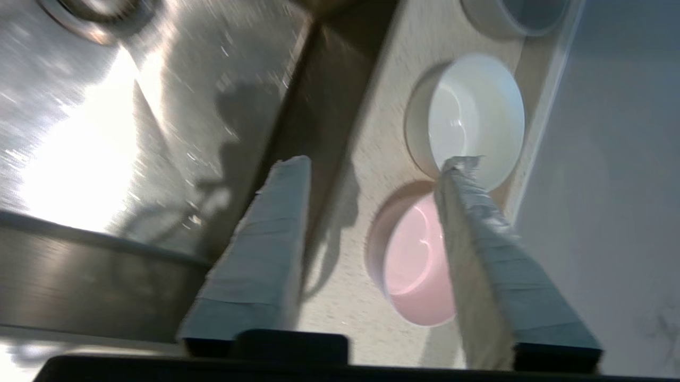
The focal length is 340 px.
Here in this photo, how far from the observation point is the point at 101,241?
39.8 cm

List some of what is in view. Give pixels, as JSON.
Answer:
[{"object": "counter", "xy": [345, 297]}, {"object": "pink bowl", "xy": [414, 265]}]

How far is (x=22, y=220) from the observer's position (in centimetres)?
36.1
